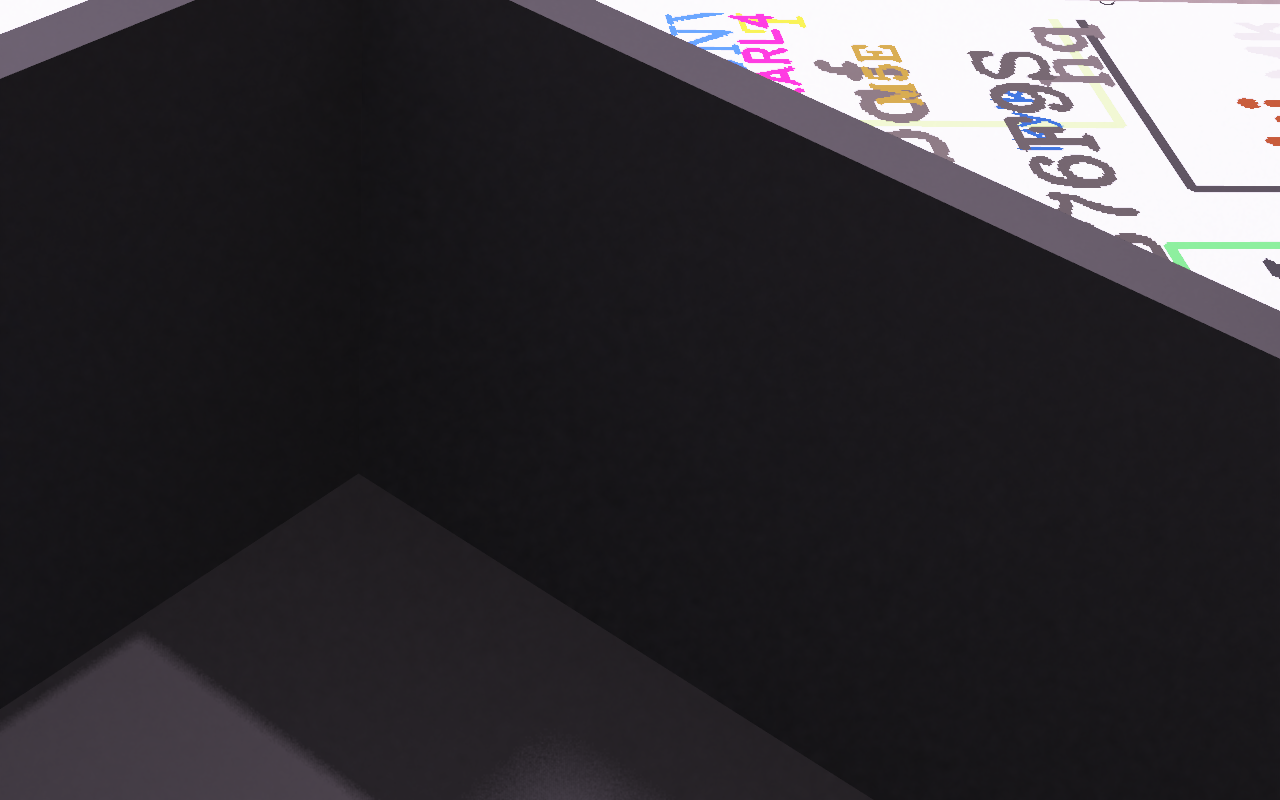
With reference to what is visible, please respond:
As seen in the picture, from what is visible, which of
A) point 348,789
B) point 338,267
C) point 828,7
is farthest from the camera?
point 828,7

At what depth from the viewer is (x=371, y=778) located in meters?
0.333

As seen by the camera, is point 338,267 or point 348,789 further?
point 338,267

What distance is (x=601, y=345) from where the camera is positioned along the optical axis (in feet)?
1.087

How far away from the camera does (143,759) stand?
13.07 inches

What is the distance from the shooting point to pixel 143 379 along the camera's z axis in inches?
12.94

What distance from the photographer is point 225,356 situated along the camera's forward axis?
0.343 m

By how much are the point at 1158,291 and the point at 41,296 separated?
0.543 feet

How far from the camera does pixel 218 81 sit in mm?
311

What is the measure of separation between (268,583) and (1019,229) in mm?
166

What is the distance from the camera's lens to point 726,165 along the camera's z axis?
29.6 centimetres

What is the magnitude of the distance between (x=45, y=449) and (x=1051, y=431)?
0.522ft

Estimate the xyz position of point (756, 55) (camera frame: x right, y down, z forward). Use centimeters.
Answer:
(3.3, -9.7, 55.6)

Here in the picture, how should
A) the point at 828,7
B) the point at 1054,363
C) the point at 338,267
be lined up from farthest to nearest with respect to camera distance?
the point at 828,7
the point at 338,267
the point at 1054,363

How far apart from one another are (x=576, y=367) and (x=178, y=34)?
87 millimetres

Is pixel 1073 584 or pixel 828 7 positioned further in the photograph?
pixel 828 7

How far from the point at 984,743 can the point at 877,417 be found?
59 mm

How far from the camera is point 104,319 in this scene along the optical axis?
315 millimetres

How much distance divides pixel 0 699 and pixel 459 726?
78 millimetres

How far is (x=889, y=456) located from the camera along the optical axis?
0.989ft

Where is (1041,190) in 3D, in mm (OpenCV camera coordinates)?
(105, -55, 512)

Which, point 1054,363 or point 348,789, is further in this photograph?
point 348,789

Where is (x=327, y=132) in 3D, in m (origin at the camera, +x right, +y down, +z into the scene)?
(-0.054, -0.046, 0.338)
